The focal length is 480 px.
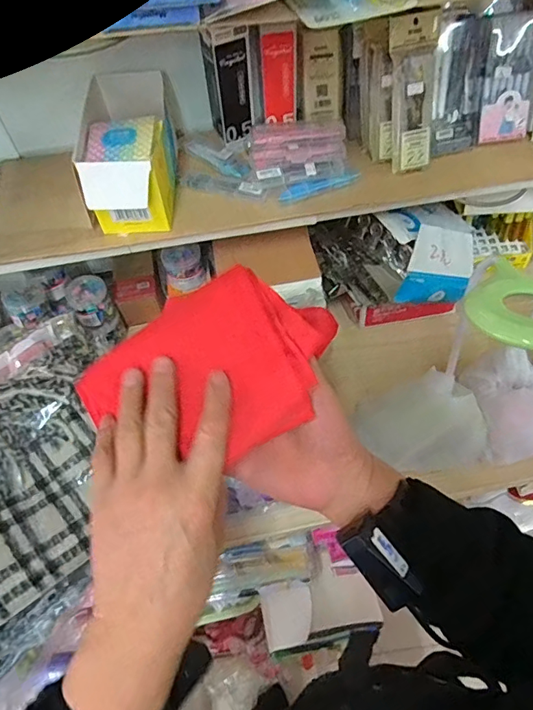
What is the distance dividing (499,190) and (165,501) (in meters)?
0.608

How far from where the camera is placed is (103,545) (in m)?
0.318

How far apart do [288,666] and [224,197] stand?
1038 mm

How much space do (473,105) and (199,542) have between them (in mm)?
642

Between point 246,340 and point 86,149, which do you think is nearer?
point 246,340

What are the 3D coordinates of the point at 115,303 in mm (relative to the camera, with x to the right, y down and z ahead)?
(-239, -82, 765)

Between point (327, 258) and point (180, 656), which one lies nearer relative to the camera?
point (180, 656)

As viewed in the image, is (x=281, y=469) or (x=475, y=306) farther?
(x=281, y=469)

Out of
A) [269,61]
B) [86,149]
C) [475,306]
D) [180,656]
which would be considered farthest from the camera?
[269,61]

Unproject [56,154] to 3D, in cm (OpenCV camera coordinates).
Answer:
(-30.2, -28.8, 69.2)

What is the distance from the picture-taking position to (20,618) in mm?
502

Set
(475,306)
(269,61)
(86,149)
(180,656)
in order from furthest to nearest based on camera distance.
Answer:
(269,61) > (86,149) > (475,306) > (180,656)

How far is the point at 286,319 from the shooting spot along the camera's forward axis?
0.382 meters

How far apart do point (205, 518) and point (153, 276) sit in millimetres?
540

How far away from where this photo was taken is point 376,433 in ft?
1.982

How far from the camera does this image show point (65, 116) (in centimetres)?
66.4

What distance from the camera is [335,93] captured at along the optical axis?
0.646 meters

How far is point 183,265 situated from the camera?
0.725 metres

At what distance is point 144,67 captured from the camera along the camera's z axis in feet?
2.120

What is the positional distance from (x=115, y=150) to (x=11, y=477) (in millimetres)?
368

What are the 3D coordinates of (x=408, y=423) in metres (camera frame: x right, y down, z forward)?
(0.175, 0.085, 0.592)

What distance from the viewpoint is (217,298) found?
410 mm

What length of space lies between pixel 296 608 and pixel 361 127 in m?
0.762
